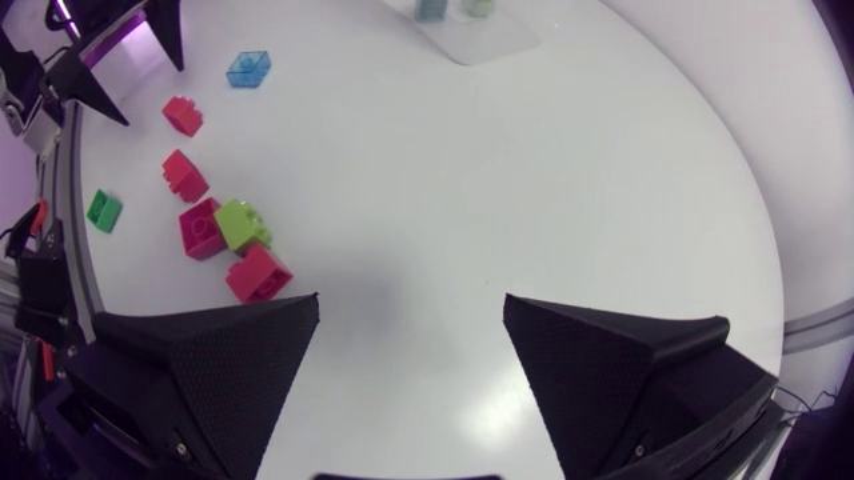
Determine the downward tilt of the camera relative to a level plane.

72 degrees

